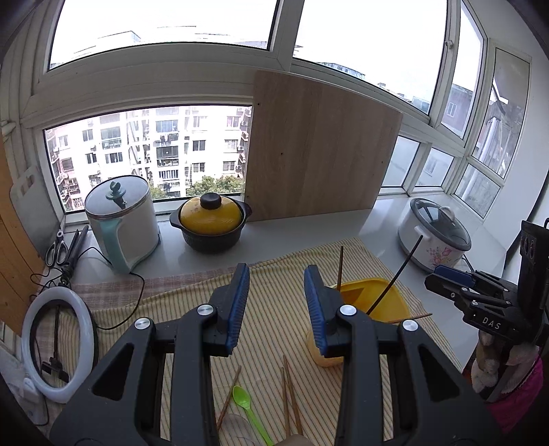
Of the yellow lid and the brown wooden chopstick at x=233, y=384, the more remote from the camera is the yellow lid.
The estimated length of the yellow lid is 0.143 metres.
